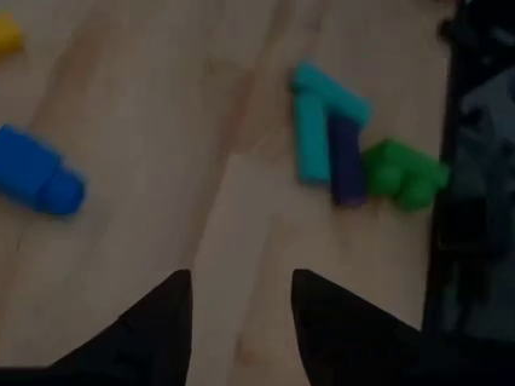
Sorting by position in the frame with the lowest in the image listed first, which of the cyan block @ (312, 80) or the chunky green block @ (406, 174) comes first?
the chunky green block

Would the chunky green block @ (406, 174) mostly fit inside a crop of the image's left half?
no

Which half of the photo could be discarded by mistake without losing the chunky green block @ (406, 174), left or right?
left

